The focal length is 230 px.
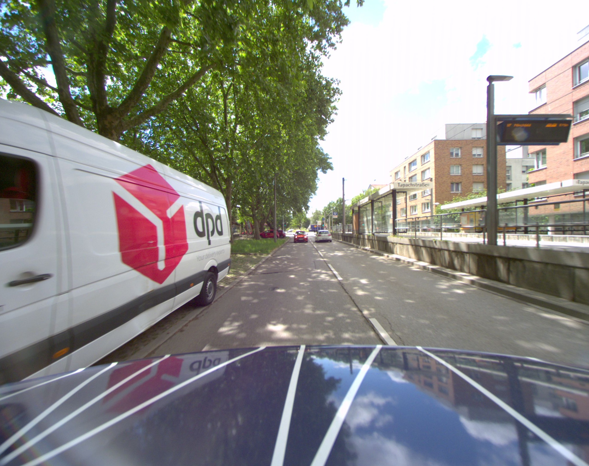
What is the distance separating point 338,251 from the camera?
16.4 meters

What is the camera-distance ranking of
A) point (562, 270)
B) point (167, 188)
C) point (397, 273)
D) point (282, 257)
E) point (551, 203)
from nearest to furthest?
1. point (167, 188)
2. point (562, 270)
3. point (397, 273)
4. point (282, 257)
5. point (551, 203)

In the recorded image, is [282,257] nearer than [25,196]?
No

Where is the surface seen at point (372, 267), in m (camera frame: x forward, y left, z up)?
(9.28, -3.27, -1.45)

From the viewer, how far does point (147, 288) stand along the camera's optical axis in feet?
9.67

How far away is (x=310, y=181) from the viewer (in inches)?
1064

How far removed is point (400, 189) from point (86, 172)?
11.5 metres

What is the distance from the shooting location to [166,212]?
3.43 metres

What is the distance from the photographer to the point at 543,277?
13.5 ft

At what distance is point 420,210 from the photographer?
39015 millimetres

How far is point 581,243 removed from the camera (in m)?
9.88

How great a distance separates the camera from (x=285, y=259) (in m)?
13.0

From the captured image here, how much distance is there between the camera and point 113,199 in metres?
2.52

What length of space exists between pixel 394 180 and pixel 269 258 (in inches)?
1819

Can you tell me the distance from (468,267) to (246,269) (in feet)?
25.7

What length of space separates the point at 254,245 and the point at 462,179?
113 ft

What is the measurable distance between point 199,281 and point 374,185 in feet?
267

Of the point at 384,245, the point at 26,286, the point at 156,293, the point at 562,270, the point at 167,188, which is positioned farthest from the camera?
the point at 384,245

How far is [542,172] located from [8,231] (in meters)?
29.5

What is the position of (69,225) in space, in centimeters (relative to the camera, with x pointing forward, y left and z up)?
(201, 192, 7)

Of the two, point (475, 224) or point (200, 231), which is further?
point (475, 224)

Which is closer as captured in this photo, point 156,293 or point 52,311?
point 52,311

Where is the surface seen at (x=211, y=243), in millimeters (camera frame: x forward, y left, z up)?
(4978, 1787, -219)
